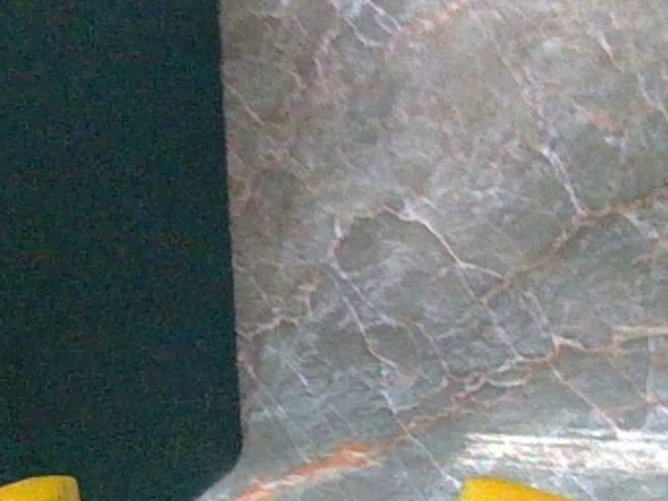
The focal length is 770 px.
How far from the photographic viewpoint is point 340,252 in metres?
0.15

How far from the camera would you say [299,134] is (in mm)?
145

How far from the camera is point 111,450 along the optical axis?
0.14 metres

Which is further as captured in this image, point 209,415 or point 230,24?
point 209,415

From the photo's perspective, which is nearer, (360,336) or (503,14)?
(503,14)

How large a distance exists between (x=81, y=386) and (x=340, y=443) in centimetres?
5.9

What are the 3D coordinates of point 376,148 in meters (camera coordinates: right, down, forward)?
(0.007, -0.018, 0.137)

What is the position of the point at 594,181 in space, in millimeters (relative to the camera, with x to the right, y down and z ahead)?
(39, -10, 119)

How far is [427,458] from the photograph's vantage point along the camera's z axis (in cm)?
15.3

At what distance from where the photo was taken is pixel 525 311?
0.13m

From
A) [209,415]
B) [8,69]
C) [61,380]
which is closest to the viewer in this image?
[8,69]

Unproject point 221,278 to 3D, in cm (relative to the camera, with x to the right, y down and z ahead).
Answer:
(-2.4, 0.6, 16.2)

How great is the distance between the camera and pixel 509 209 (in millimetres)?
128

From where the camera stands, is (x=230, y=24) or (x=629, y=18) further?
(x=230, y=24)

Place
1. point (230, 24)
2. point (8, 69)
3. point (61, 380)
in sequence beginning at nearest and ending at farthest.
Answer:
point (8, 69) → point (61, 380) → point (230, 24)

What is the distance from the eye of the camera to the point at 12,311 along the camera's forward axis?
0.11 m

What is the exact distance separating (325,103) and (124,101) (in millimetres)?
36

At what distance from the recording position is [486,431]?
0.473ft

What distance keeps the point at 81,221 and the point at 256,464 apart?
84 mm

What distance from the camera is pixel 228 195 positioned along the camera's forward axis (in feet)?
0.52

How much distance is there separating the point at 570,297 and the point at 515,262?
1.0cm
